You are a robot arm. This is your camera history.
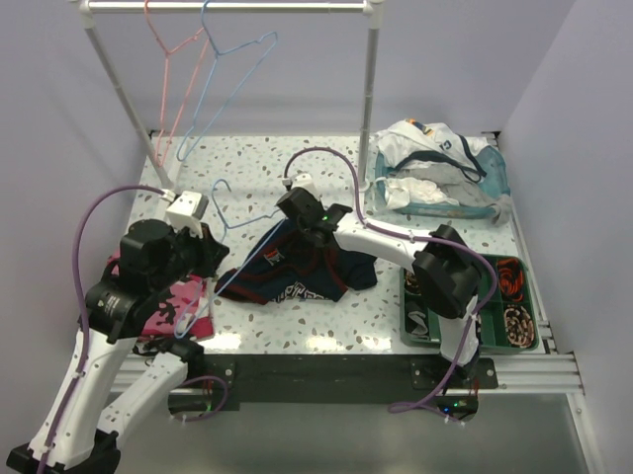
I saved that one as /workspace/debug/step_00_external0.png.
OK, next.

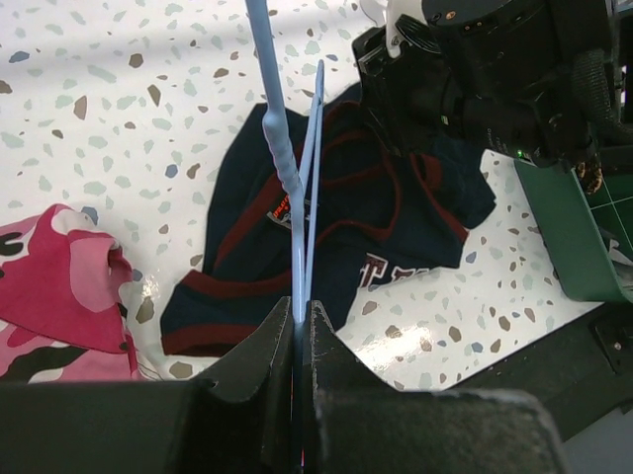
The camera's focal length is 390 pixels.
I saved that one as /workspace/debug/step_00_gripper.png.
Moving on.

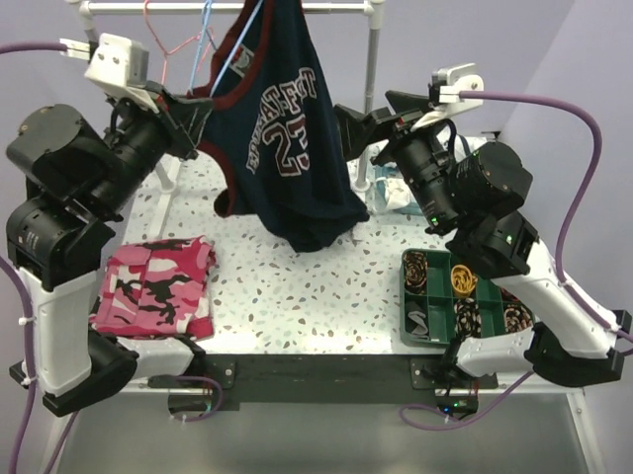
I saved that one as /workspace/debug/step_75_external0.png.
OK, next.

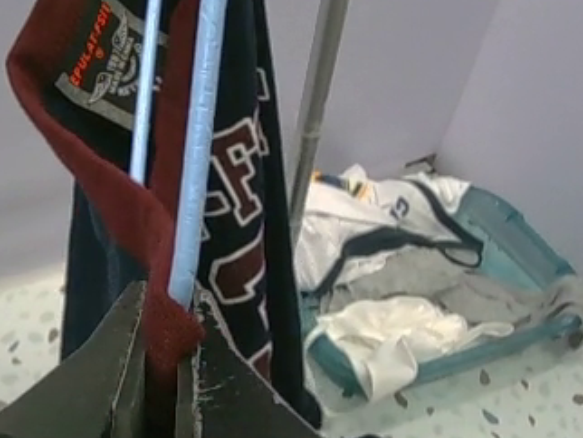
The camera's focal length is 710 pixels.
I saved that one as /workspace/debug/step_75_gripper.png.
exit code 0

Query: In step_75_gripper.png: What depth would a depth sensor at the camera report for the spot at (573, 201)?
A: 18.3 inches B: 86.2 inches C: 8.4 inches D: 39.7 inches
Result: D
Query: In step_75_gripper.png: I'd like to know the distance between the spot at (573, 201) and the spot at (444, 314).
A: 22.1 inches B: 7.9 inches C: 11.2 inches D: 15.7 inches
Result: C
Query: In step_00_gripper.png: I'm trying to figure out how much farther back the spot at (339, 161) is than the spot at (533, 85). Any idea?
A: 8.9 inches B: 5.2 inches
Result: A
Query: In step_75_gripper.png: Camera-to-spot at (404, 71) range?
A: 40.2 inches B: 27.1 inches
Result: A
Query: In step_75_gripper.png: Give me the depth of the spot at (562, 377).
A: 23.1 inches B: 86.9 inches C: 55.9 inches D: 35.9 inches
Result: D
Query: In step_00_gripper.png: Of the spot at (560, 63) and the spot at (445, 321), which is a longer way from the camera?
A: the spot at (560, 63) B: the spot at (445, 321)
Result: B
